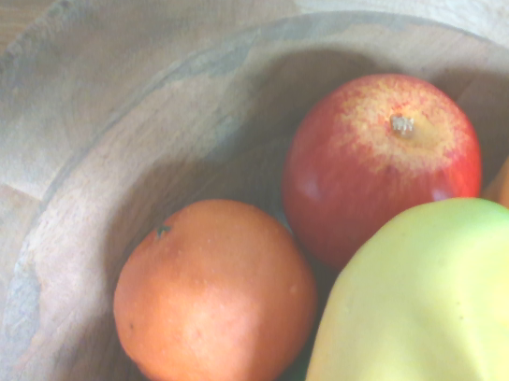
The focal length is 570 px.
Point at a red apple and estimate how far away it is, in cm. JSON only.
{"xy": [379, 162], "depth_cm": 19.5}
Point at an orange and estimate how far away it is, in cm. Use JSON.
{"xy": [216, 291], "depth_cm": 19.1}
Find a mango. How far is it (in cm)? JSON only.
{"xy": [430, 298], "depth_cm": 15.0}
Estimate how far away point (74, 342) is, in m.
0.232
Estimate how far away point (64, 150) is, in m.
0.215
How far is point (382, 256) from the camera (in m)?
0.162
